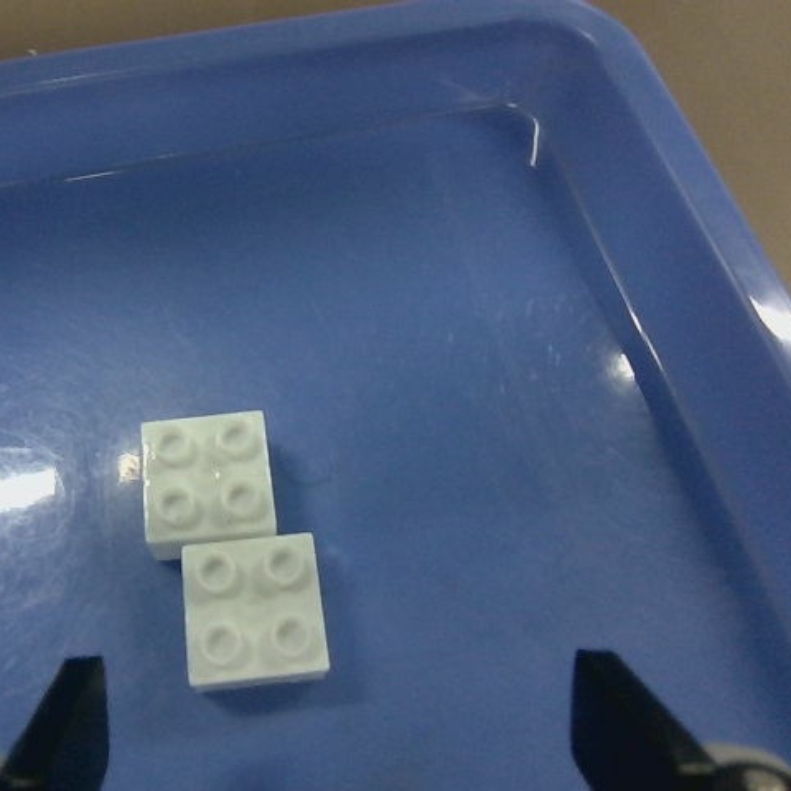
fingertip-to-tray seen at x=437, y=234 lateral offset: right 3.9 centimetres
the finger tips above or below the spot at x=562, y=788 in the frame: above
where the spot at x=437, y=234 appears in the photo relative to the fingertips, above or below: above
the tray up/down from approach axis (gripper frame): up 10.2 centimetres
